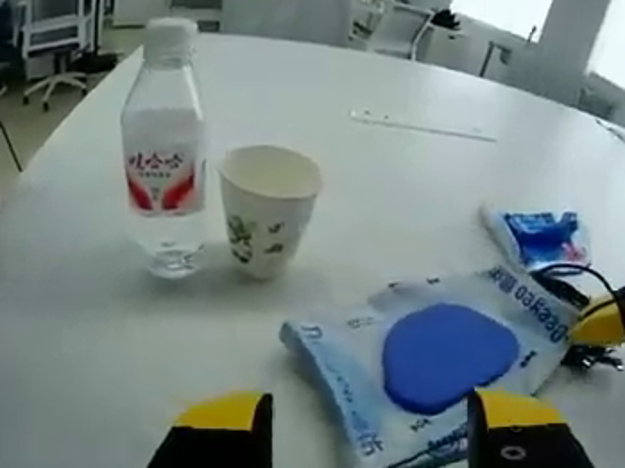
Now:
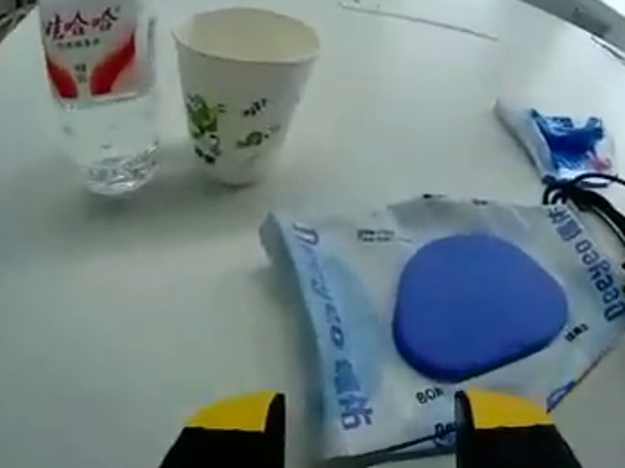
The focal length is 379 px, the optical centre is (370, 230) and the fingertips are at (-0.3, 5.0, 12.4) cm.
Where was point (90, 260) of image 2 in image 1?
[147, 326]
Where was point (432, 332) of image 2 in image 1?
[413, 379]
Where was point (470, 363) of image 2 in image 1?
[443, 398]
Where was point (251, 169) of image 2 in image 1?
[274, 267]
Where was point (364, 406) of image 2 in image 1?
[375, 439]
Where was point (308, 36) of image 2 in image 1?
[315, 175]
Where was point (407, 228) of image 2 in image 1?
[389, 309]
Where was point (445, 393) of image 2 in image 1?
[430, 421]
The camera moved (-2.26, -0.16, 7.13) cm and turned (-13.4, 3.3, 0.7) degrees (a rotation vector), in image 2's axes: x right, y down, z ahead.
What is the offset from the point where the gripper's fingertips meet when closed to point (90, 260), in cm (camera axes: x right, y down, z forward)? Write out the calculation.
In image 1: (147, 326)
Lens distortion: too large to triangulate
Depth by eye ≈ 14.5 cm
Right of the camera ≈ -13.4 cm
Down from the camera ≈ 1.4 cm
Offset = (right, down, depth) - fingertips = (-13.4, 1.4, 14.5) - (-0.3, 5.0, 12.4) = (-13.1, -3.6, 2.1) cm
Between the fingers? no
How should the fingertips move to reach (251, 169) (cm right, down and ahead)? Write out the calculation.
In image 1: (274, 267)
Lens distortion: too large to triangulate
Depth by eye ≈ 19.3 cm
Right of the camera ≈ -6.3 cm
Down from the camera ≈ -3.3 cm
Offset = (right, down, depth) - fingertips = (-6.3, -3.3, 19.3) - (-0.3, 5.0, 12.4) = (-6.0, -8.3, 6.9) cm
Between the fingers? no
